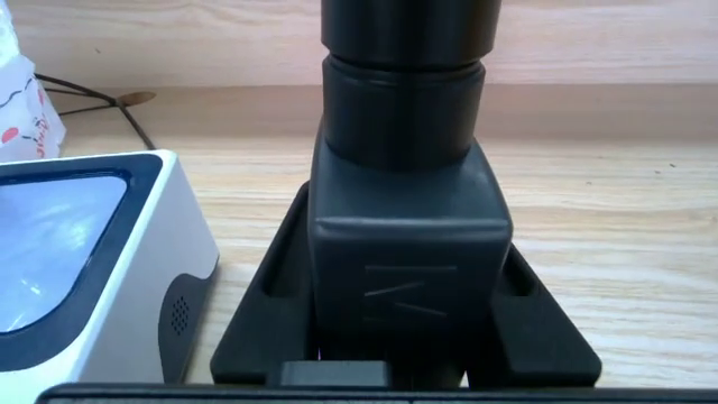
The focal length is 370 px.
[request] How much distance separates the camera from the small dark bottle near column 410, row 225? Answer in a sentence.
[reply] The small dark bottle near column 410, row 225 sits about 2.4 inches away.
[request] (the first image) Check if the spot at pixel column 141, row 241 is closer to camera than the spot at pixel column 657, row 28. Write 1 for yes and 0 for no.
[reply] 1
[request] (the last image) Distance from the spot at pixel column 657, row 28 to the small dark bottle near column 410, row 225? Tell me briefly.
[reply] Roughly 17.2 inches.
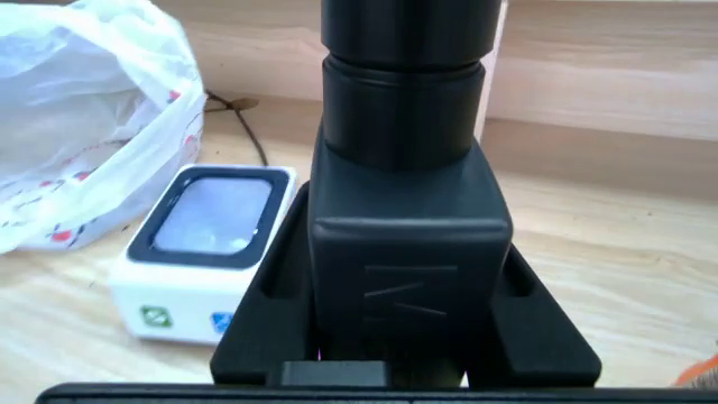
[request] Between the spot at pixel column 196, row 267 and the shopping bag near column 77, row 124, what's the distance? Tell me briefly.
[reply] roughly 16.7 inches
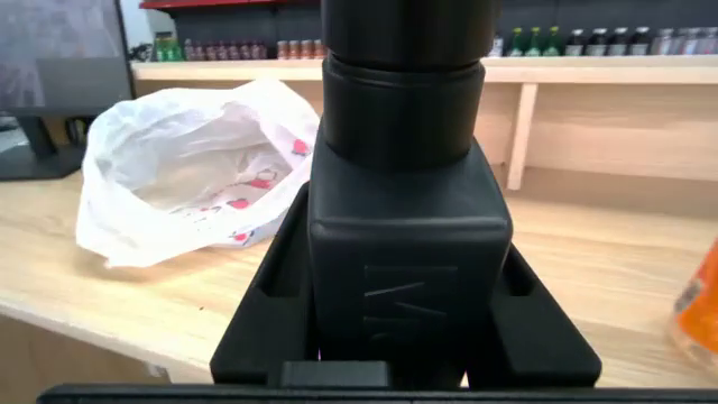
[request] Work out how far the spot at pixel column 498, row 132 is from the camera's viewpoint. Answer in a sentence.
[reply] That's 24.9 inches.
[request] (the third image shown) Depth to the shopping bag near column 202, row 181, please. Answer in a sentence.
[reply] It's 24.8 inches away.
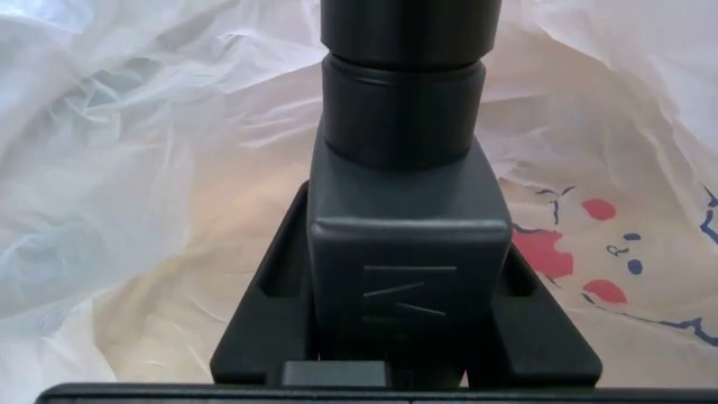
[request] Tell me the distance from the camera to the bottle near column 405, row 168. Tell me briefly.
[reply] Close to 2.8 inches.
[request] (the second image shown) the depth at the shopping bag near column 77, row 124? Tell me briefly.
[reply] Roughly 19.5 inches.
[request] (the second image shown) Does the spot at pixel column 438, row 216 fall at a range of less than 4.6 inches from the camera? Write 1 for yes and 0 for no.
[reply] 1
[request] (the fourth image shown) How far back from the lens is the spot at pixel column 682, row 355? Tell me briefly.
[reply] 5.4 inches, roughly.
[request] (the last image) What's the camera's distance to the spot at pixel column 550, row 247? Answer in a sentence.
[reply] Its depth is about 7.4 inches.
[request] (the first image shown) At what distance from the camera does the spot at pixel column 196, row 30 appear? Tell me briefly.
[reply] 16.4 inches or so.
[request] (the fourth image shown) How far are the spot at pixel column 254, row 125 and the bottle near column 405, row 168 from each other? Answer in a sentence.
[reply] It's about 5.5 inches.
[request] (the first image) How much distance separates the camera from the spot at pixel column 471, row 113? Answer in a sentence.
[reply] Its depth is about 2.7 inches.
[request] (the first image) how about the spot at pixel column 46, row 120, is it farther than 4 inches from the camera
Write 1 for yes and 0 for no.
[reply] 1
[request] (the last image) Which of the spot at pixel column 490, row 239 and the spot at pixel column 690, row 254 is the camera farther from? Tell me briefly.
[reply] The spot at pixel column 690, row 254, by depth.
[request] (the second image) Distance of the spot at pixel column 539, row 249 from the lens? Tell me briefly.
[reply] 12.0 inches from the camera.
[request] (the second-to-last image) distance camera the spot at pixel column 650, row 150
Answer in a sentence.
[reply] I'd estimate 22.1 inches.
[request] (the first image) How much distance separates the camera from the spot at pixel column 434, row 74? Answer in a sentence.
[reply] It's roughly 2.4 inches from the lens.
